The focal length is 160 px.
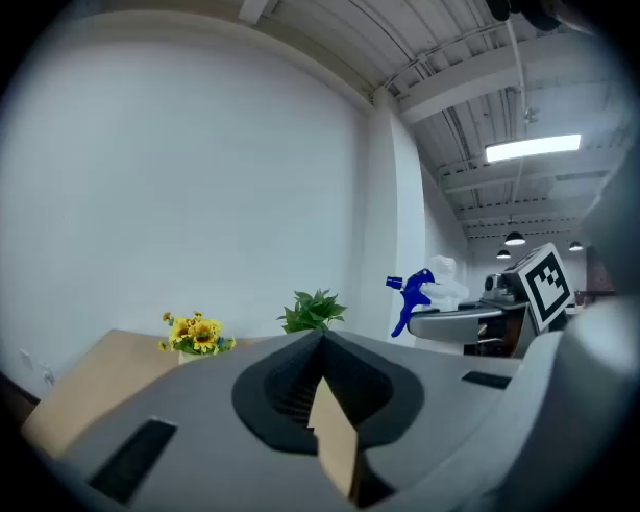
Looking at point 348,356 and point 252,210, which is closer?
point 348,356

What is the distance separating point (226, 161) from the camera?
2.360ft

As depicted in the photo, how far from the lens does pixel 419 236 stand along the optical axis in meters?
1.462

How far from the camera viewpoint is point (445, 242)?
278.6 centimetres

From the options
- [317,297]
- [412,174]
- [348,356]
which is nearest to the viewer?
[348,356]

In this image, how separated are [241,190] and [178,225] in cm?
37.3

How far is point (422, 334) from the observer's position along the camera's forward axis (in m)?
0.141

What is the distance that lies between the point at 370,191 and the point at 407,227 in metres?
0.487

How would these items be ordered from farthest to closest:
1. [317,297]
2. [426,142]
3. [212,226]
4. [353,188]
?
[426,142], [353,188], [212,226], [317,297]

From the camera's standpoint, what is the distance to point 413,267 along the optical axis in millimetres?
1368

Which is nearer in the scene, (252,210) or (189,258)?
(189,258)

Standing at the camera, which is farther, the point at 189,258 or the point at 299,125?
the point at 299,125

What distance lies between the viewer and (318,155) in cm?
106.9

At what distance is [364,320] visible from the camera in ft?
4.262

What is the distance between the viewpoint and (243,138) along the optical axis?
2.482ft

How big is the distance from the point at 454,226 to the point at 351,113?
12.726 ft

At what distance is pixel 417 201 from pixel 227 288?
73.05 inches

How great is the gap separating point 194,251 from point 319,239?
75.1 cm

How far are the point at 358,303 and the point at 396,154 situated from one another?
1.491 metres

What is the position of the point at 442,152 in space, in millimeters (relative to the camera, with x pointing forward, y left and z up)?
(2157, -2289, 1928)

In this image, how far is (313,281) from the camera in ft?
3.441

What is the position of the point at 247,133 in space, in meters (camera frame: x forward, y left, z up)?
(0.767, 0.447, 0.745)

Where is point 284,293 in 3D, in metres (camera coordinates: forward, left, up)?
(0.925, 0.217, -0.227)
